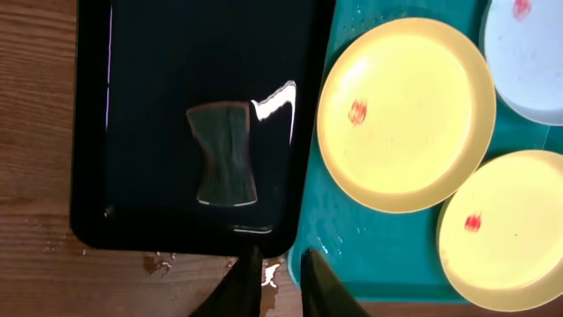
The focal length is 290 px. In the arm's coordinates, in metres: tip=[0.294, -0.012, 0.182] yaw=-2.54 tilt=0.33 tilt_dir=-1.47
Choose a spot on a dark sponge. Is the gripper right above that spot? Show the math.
Dark sponge: at (223, 154)
Going straight down, the gripper lands at: (250, 165)
Gap right in the picture ≈ -0.023 m
Gap up in the picture ≈ 0.012 m
Picture right, in the arm's axes = (cos(yaw), sin(yaw)) = (cos(-2.54), sin(-2.54)) = (-0.824, -0.566)
Picture up, in the arm's axes = (-sin(yaw), cos(yaw)) = (0.566, -0.824)
Move = gap right · picture right + gap up · picture up = -0.023 · (-0.824, -0.566) + 0.012 · (0.566, -0.824) = (0.026, 0.003) m
New position = tip + move = (0.294, -0.012) + (0.026, 0.003) = (0.320, -0.009) m
Length of the move = √(0.026² + 0.003²) = 0.026 m
Lined up (within 0.02 m)? 0.026 ≥ 0.02, so no
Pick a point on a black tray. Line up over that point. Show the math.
Black tray: at (141, 71)
Going straight down, the gripper lands at: (250, 165)
Gap right in the picture ≈ -0.094 m
Gap up in the picture ≈ 0.083 m
Picture right, in the arm's axes = (cos(yaw), sin(yaw)) = (cos(-2.54), sin(-2.54)) = (-0.824, -0.566)
Picture up, in the arm's axes = (-sin(yaw), cos(yaw)) = (0.566, -0.824)
Move = gap right · picture right + gap up · picture up = -0.094 · (-0.824, -0.566) + 0.083 · (0.566, -0.824) = (0.124, -0.015) m
New position = tip + move = (0.294, -0.012) + (0.124, -0.015) = (0.418, -0.027) m
Length of the move = √(0.124² + (-0.015)²) = 0.125 m
Lined up to begin with (within 0.02 m)? 0.125 ≥ 0.02, so no
